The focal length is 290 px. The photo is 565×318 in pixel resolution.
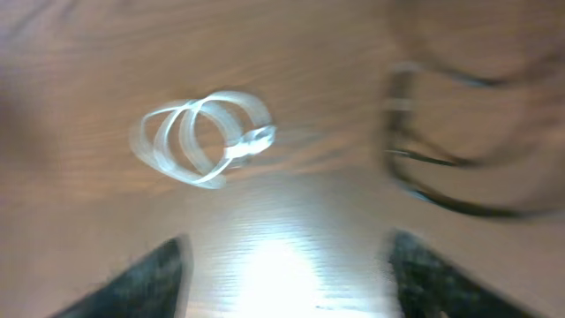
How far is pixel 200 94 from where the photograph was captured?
35.9 cm

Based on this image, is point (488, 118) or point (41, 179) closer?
point (488, 118)

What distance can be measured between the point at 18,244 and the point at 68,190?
0.135m

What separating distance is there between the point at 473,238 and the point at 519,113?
136 millimetres

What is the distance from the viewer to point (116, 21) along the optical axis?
0.379 meters

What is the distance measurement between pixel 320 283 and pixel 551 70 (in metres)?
0.325

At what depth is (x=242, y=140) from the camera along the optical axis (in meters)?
0.350

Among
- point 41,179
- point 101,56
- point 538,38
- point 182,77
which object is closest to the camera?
point 538,38

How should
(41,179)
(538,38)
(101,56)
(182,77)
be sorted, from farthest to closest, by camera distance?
1. (41,179)
2. (101,56)
3. (182,77)
4. (538,38)

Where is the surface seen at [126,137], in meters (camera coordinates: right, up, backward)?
(-0.208, 0.028, -0.387)

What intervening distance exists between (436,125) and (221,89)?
248 mm

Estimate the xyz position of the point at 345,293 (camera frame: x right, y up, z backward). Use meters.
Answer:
(0.077, -0.159, -0.334)

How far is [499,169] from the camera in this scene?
0.291 metres

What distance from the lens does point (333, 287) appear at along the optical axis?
1.105ft

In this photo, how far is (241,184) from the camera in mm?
354

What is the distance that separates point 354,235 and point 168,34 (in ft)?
1.108

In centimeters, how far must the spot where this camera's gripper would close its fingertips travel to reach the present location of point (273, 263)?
27.4

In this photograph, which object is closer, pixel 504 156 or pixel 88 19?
pixel 504 156

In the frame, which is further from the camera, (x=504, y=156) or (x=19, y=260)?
(x=19, y=260)

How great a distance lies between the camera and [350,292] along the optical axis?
0.333 m

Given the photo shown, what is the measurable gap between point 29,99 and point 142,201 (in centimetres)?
23.8

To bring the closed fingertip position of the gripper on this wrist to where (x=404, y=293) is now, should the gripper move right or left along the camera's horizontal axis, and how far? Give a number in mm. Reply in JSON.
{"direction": "right", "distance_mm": 37}

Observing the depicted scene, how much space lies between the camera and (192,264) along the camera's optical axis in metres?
0.377

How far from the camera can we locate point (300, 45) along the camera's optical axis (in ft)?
1.074

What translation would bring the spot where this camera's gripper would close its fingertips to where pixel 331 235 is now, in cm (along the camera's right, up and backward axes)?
(6.0, -5.6, -23.9)

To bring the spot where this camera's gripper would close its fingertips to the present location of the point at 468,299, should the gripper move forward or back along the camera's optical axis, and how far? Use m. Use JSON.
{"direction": "back", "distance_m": 0.041}

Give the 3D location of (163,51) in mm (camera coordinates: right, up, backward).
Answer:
(-149, 136, -366)
